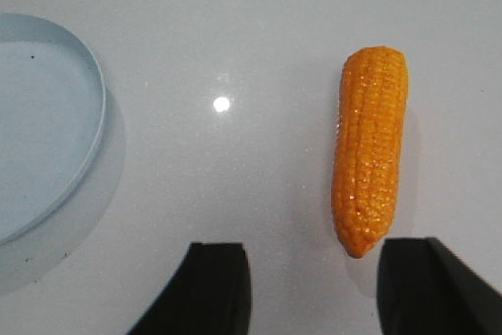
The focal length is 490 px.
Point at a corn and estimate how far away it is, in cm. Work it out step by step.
Location: (374, 86)
Opposite edges: (357, 257), (378, 48)
Span in pixels = √((378 - 357)² + (257 - 48)²) = 210 px
True span ≈ 13.2 cm
Depth = focal length · true span / span in pixels = 490 · 13.2 / 210 = 30.8 cm
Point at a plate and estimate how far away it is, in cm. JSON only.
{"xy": [46, 77], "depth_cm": 36.3}
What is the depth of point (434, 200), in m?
0.31
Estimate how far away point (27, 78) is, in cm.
36.3
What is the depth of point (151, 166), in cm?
32.8
